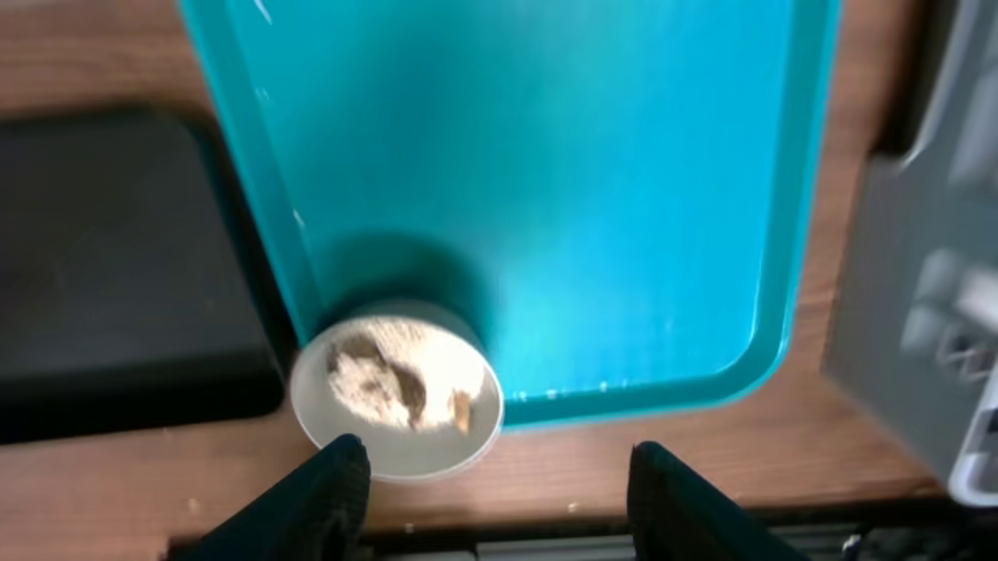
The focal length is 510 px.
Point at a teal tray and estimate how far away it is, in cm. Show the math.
Location: (527, 162)
Edges: (253, 212), (808, 212)
Size in pixels = 808 − 253 = 555 px
Physical size ≈ 30.5 cm
Depth = focal length × physical size ÷ size in pixels = 510 × 30.5 ÷ 555 = 28.0 cm
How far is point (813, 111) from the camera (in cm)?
26.1
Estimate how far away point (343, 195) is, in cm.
28.2
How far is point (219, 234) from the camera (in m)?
0.292
